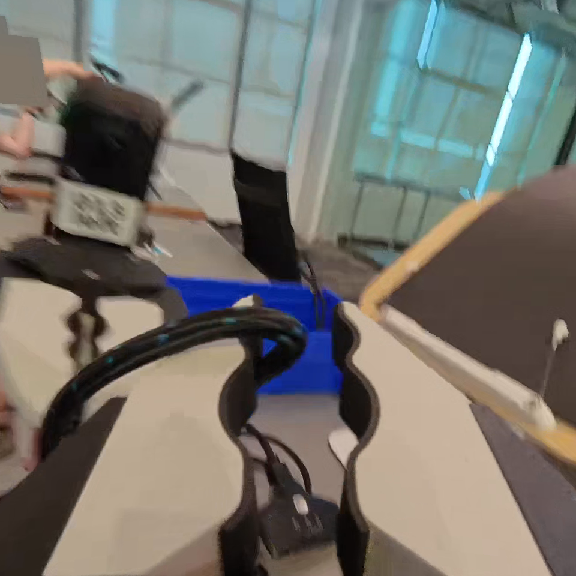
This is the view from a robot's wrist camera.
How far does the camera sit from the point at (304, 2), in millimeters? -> 5433 millimeters
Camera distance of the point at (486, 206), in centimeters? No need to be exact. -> 59 centimeters
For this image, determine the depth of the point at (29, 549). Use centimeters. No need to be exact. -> 6 centimeters
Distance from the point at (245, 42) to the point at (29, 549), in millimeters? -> 5837 millimeters
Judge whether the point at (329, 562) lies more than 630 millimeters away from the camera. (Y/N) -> N
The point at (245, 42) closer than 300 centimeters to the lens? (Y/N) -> N
